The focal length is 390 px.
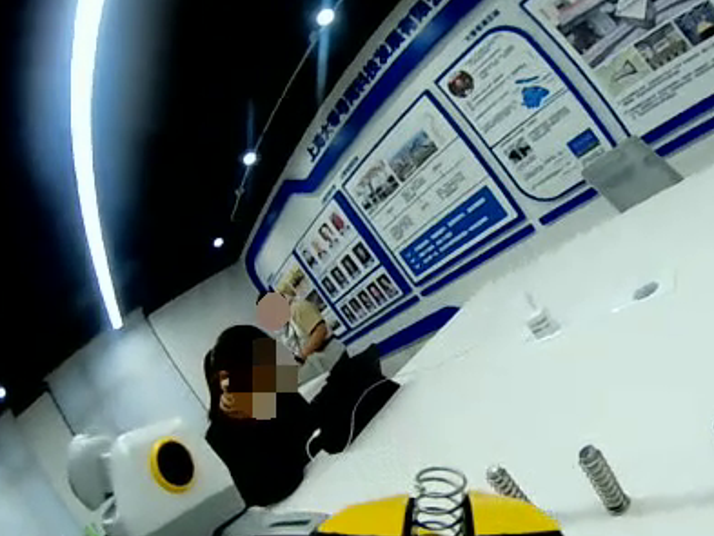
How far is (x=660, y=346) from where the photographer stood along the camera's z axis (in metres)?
0.279

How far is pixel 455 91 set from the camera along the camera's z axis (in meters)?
2.192

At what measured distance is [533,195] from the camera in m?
2.151

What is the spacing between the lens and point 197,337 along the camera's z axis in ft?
15.017

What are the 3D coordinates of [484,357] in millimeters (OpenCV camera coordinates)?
(223, 157, 636)

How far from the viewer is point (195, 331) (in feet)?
15.082

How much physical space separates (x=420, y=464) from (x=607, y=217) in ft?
6.767

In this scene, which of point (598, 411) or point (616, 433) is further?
point (598, 411)

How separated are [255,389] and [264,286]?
426.1 cm

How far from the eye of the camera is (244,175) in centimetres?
391.8

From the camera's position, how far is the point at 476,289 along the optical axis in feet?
9.091

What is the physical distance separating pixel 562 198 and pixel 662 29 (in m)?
1.221

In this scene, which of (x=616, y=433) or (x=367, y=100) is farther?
(x=367, y=100)

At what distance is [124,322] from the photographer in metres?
4.200

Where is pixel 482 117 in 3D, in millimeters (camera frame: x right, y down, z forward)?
(726, -956, 2153)

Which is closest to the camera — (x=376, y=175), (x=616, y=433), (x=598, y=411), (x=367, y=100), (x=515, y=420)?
(x=616, y=433)

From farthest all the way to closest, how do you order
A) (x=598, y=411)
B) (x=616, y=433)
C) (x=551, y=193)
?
(x=551, y=193), (x=598, y=411), (x=616, y=433)

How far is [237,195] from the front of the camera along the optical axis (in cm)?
418.7

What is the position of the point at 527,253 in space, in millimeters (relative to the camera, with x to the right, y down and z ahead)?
(1119, -114, 2353)

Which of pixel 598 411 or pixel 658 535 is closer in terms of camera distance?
pixel 658 535

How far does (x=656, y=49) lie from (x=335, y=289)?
3.436 metres

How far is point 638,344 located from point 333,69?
297.4cm

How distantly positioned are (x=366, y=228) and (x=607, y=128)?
2064 mm
